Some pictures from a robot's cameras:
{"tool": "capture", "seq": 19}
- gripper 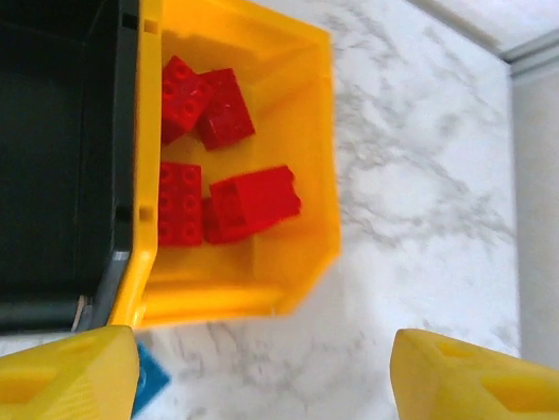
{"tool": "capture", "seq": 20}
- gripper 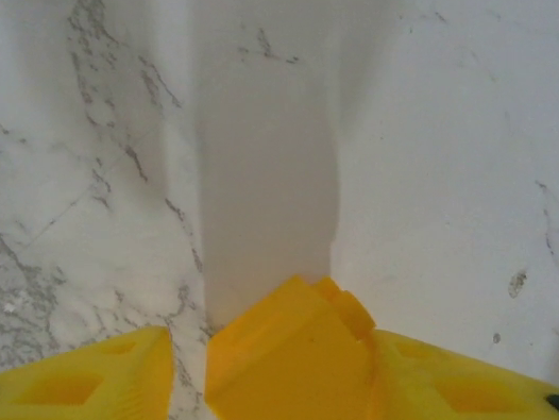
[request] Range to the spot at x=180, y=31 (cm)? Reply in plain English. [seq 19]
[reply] The distance between the lens and the spot at x=180, y=31 is 23.9 cm.
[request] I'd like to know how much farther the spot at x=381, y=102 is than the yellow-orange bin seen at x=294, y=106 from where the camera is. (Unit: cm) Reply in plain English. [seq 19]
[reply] How much farther the spot at x=381, y=102 is than the yellow-orange bin seen at x=294, y=106 from the camera: 13.5 cm.
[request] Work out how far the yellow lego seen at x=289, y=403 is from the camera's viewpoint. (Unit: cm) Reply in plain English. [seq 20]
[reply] Along the camera's viewing axis, the yellow lego seen at x=289, y=403 is 7.6 cm out.
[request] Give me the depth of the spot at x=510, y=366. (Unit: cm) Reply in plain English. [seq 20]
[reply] In camera coordinates, the spot at x=510, y=366 has a depth of 11.7 cm.
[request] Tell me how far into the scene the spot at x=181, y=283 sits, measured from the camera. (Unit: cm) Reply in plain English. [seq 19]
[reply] In camera coordinates, the spot at x=181, y=283 has a depth of 23.6 cm.
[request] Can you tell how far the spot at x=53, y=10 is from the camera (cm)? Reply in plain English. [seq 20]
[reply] Looking through the camera, the spot at x=53, y=10 is about 9.5 cm away.
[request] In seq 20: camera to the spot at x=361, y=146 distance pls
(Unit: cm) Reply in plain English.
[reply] In camera coordinates, the spot at x=361, y=146 has a depth of 10.8 cm.
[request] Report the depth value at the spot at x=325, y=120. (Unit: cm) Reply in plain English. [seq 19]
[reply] From where the picture was taken, the spot at x=325, y=120 is about 25.7 cm away.
